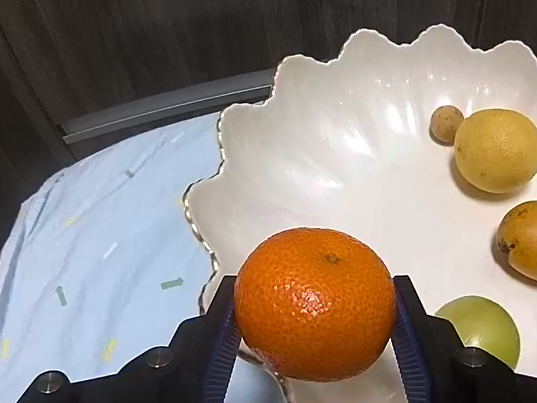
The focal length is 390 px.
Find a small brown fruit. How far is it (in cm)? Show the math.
Pixel: (446, 124)
Edges: (437, 142), (452, 105)
Apparent span = sqrt((452 - 437)^2 + (142 - 105)^2) = 40 px
Physical span: about 2.9 cm
Distance from the camera = focal length * physical span / apparent span = 390 * 2.9 / 40 = 28.3 cm
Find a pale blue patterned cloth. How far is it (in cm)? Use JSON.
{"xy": [82, 262], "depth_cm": 23.7}
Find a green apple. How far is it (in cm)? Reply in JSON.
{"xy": [485, 328], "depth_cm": 14.4}
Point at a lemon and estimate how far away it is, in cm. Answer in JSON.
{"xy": [497, 150], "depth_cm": 20.9}
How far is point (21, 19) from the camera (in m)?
0.315
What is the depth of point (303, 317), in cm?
8.9
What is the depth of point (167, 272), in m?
0.231
